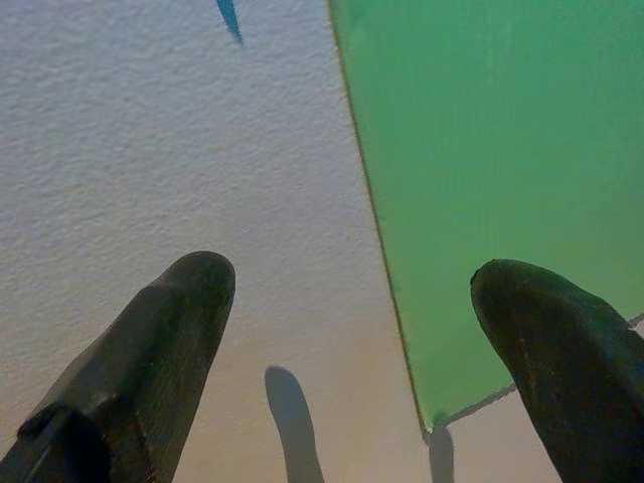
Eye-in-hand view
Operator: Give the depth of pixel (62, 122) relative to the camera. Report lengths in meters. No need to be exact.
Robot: 0.10 m.
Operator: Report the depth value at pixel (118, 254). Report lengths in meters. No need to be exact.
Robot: 0.12 m.
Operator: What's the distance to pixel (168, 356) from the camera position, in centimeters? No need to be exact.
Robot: 7 cm.
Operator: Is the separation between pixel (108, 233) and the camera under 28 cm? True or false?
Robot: True.
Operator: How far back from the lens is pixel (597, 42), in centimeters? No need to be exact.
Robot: 14 cm.
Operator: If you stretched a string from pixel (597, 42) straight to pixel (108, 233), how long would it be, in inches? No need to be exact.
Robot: 7 in.
